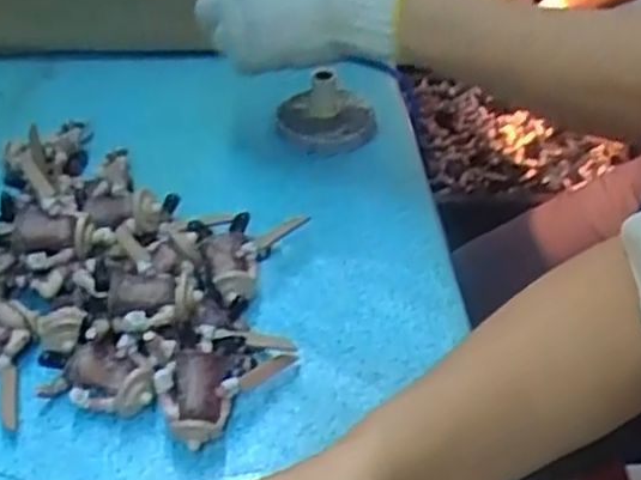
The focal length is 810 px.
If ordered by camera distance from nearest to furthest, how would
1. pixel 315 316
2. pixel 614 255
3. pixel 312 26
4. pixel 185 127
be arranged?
pixel 614 255 → pixel 315 316 → pixel 312 26 → pixel 185 127

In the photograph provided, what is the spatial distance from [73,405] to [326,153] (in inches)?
11.02

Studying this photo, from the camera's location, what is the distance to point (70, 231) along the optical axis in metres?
0.476

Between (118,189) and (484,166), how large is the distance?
1.929ft

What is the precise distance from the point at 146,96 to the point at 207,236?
253 millimetres

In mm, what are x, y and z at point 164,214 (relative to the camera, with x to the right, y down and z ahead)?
(-101, -16, 529)

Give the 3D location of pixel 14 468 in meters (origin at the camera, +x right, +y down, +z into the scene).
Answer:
(-0.153, 0.115, 0.411)

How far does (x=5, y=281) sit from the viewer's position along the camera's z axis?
0.482 metres

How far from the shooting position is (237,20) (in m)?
0.574

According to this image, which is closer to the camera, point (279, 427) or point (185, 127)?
point (279, 427)

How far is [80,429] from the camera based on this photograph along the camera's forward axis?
0.429 m

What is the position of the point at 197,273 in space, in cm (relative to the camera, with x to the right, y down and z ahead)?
(-7.3, 2.0, 48.4)

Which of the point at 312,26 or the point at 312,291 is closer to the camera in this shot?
the point at 312,291

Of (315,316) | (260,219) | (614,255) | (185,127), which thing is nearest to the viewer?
(614,255)

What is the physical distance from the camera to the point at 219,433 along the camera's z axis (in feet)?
1.386

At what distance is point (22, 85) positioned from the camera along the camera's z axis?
700 mm

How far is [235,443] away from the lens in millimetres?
422

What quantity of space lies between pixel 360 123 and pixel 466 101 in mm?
513

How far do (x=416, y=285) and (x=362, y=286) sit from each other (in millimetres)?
34

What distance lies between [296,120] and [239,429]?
288 millimetres

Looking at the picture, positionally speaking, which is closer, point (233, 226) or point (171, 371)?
point (171, 371)

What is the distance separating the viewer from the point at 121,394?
1.383 ft

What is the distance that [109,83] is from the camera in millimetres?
730
